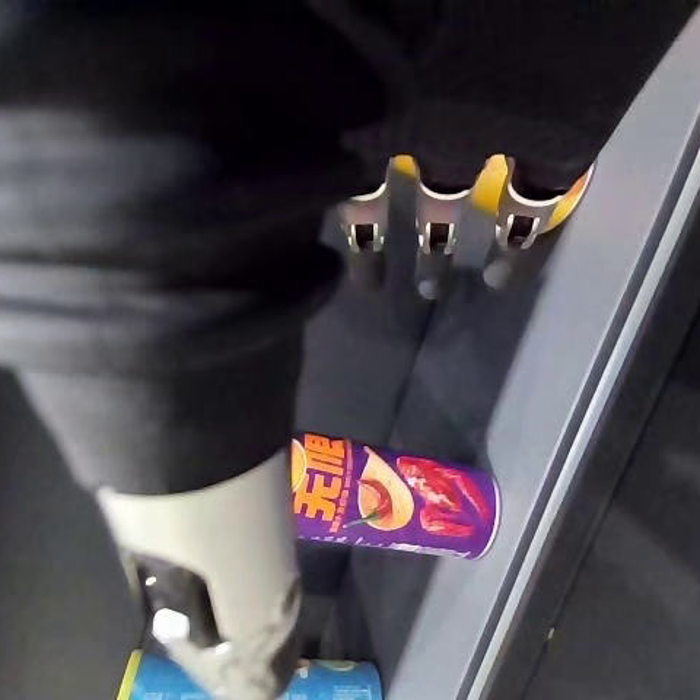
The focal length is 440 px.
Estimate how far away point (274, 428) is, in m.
0.072
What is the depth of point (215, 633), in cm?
8.8
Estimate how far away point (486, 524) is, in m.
0.276
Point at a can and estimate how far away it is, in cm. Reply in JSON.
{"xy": [360, 495], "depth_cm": 25.2}
